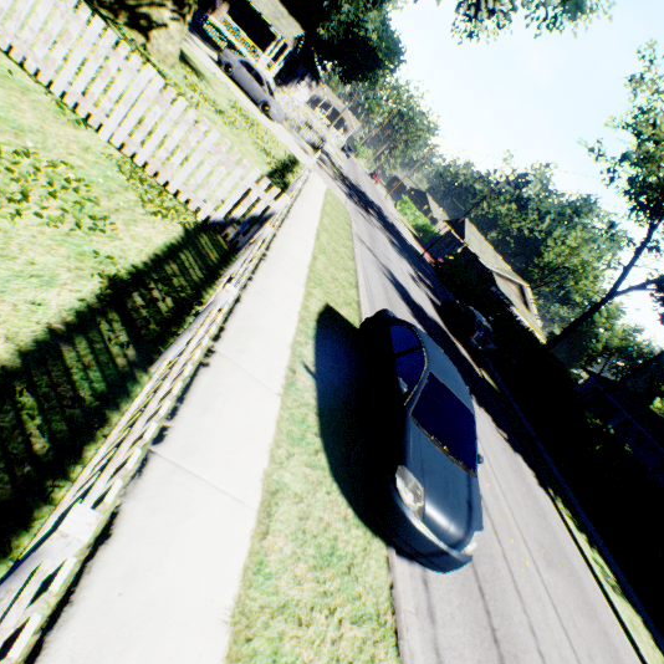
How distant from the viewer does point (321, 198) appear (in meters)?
18.8

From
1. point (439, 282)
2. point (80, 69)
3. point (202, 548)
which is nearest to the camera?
point (202, 548)

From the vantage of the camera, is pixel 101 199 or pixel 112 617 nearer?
pixel 112 617

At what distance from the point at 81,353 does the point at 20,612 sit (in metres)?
2.69

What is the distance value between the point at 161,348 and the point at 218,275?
2434mm

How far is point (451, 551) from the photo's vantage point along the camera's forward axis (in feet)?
16.4

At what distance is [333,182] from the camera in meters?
27.2

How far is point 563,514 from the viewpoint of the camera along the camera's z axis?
1251 centimetres

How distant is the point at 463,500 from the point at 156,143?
24.5 ft

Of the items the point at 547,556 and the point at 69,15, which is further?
the point at 547,556

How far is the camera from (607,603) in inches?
402

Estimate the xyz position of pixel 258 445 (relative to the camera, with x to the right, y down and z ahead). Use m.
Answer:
(-0.82, 1.26, 4.61)

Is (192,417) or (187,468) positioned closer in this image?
(187,468)

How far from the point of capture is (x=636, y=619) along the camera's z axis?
10650 mm

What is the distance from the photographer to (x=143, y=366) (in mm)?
4304

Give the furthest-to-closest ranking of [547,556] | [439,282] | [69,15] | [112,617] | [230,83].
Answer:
[439,282]
[230,83]
[547,556]
[69,15]
[112,617]

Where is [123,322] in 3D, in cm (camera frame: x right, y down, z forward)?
(-225, -12, 446)

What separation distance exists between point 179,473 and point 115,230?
140 inches

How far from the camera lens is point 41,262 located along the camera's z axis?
4.22 metres

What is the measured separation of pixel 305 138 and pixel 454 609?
35.6 metres

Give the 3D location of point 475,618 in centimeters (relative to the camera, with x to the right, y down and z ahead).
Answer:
(200, 393, 563)

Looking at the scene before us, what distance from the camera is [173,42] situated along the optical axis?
13446 mm

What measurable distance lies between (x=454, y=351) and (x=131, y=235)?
50.0ft
